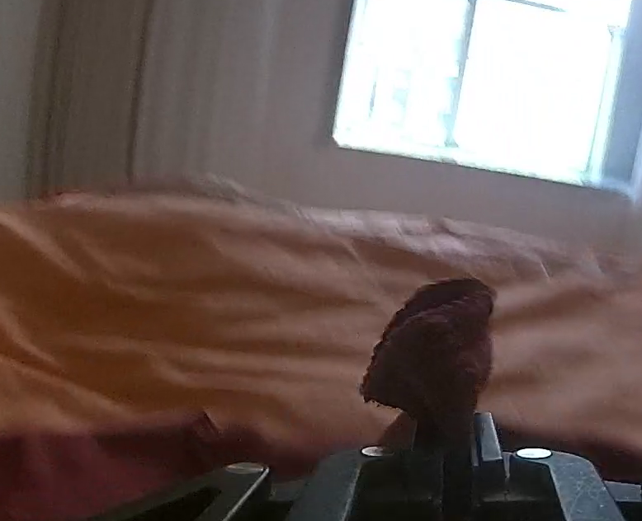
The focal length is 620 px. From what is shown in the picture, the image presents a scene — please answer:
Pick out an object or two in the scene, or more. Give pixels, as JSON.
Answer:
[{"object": "bright window", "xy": [491, 25]}]

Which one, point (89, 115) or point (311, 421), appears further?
point (89, 115)

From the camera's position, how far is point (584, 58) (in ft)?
10.084

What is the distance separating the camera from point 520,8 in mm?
3086

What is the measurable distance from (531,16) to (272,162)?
65.38 inches

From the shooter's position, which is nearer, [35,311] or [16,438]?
[16,438]

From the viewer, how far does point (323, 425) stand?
13.18 inches

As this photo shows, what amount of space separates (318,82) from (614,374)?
93.35 inches

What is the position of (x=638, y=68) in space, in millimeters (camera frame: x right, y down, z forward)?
(1634, -1049, 2862)

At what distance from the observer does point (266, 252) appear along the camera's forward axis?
1.878 ft

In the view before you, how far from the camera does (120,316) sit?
449 mm

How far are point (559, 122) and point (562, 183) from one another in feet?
2.295

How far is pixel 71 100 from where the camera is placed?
2639 millimetres

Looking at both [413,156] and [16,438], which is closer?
[16,438]

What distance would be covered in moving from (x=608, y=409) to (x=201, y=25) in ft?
8.282

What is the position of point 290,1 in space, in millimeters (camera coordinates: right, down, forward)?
(-172, -1132, 2565)

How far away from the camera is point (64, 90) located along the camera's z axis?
8.611 feet

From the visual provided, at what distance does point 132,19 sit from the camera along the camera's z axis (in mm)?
2547
